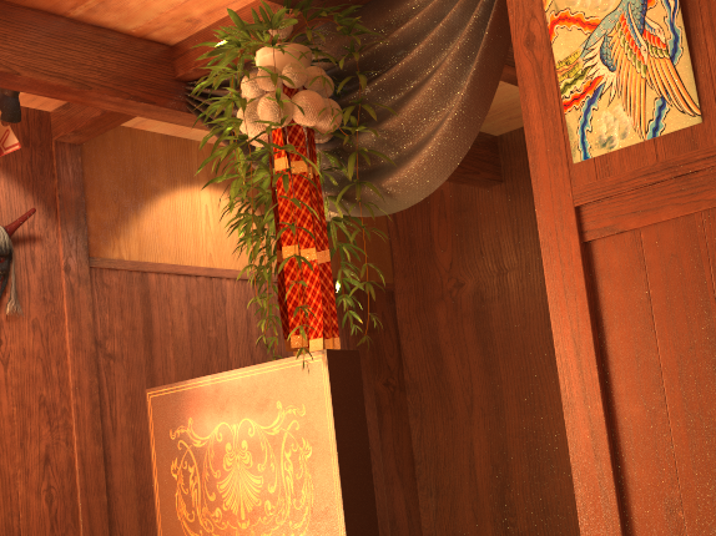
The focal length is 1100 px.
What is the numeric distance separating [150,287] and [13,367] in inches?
29.4

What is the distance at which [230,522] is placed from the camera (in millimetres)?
3424

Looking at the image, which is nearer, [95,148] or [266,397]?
[266,397]

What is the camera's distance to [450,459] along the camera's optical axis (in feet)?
18.7

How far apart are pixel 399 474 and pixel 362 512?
2614 mm

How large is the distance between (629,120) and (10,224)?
260 centimetres

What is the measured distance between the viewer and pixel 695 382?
8.73 feet

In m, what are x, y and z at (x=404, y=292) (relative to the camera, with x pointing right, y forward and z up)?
(0.26, 6.01, -0.13)

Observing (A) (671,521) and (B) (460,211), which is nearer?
(A) (671,521)

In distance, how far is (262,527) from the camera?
3.34 m

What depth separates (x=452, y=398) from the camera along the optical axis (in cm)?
573

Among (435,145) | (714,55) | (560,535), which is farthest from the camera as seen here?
(560,535)

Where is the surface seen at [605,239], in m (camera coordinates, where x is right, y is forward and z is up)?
(0.65, 2.87, 0.07)

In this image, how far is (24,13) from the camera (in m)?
3.77

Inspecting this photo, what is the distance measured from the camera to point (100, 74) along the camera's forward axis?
3.93 meters

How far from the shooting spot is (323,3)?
12.0 ft

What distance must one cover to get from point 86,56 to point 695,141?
2.18m

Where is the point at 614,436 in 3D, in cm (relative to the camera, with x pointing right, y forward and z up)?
(67, 281, -44)

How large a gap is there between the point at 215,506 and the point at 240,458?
188mm

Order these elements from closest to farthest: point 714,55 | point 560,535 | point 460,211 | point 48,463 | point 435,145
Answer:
point 714,55, point 435,145, point 48,463, point 560,535, point 460,211

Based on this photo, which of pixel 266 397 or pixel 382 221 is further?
pixel 382 221

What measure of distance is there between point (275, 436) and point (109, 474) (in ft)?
4.81

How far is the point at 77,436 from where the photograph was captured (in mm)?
4473
